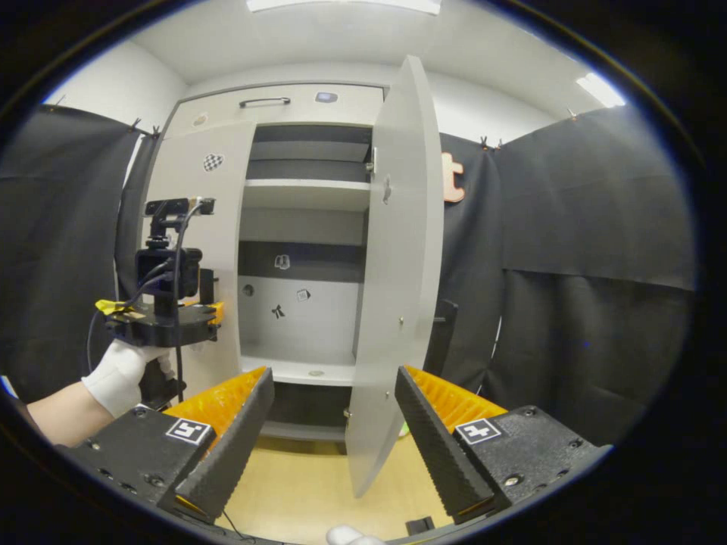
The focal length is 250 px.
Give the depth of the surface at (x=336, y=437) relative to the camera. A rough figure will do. Approximately 54 centimetres.
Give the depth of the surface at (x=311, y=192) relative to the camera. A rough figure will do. Approximately 48 centimetres.
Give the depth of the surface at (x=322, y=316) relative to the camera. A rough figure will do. Approximately 78 centimetres.
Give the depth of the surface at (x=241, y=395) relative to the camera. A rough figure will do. Approximately 10 centimetres.
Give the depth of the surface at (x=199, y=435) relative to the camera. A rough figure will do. Approximately 5 centimetres.
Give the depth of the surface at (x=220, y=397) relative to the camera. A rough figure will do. Approximately 9 centimetres.
